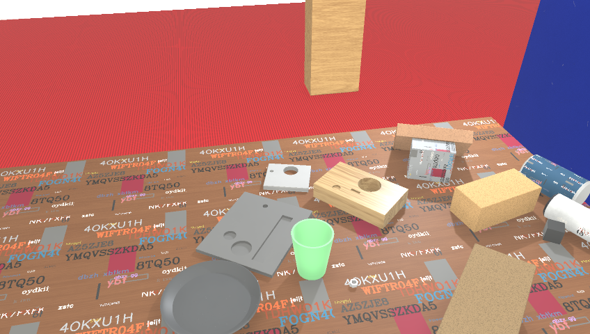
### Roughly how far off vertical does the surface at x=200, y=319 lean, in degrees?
90 deg

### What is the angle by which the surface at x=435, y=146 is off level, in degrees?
0 deg

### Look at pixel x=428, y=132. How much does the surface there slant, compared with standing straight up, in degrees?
47 deg

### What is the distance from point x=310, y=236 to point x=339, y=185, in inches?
7 inches

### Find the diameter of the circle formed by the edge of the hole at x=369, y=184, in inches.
2 inches

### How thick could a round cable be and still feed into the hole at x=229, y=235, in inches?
1 inch

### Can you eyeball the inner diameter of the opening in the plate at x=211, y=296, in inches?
6 inches

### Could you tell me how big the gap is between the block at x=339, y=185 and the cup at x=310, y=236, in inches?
5 inches

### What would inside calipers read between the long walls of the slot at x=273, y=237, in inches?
1 inch

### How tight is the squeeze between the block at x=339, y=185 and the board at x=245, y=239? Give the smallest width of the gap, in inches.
2 inches

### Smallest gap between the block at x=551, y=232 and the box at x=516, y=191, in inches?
2 inches

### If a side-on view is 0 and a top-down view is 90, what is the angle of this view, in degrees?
35 deg

